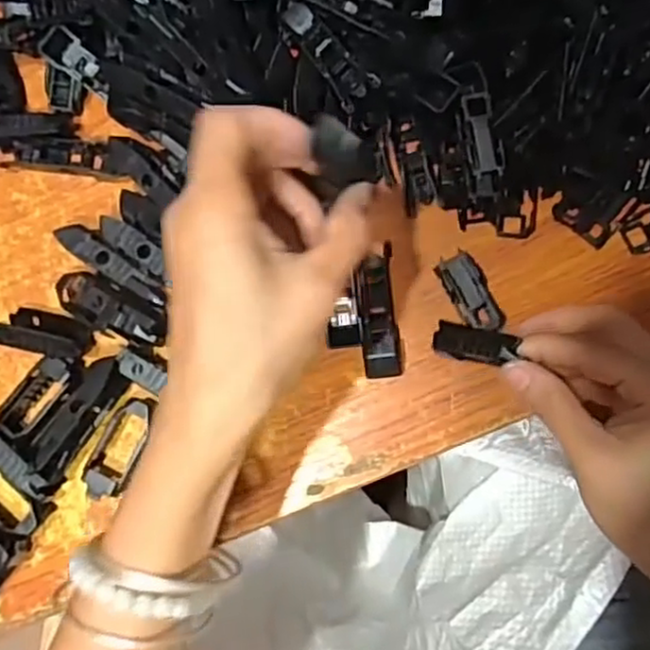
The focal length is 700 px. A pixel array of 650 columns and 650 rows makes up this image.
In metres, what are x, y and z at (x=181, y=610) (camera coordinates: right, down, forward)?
(-0.052, 0.105, 0.264)

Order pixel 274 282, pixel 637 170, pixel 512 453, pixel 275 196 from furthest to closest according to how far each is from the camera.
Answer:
pixel 512 453
pixel 637 170
pixel 275 196
pixel 274 282

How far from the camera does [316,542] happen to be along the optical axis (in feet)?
2.01

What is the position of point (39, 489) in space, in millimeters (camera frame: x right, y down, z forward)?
(-137, 79, 350)

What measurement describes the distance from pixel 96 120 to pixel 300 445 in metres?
0.21

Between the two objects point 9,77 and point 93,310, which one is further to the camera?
point 9,77

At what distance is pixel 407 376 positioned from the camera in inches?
14.02

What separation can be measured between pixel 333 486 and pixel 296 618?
7.35 inches

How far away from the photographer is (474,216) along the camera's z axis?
1.192ft

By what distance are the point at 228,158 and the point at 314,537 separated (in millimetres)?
449

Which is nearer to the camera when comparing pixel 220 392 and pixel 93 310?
pixel 220 392

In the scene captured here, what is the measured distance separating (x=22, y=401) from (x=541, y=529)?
0.924ft

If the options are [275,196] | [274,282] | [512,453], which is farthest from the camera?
[512,453]

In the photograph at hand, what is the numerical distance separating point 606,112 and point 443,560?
0.886ft

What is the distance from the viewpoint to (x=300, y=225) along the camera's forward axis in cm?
29.6

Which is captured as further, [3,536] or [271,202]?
[3,536]

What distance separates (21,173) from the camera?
396mm

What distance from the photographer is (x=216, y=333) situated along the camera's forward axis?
0.25 metres

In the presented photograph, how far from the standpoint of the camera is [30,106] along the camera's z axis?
15.82 inches

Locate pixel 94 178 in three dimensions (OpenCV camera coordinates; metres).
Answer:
(-0.123, -0.079, 0.388)

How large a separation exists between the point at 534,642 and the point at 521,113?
25.7 centimetres

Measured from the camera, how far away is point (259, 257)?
0.814 ft

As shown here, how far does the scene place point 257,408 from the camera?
0.26 metres
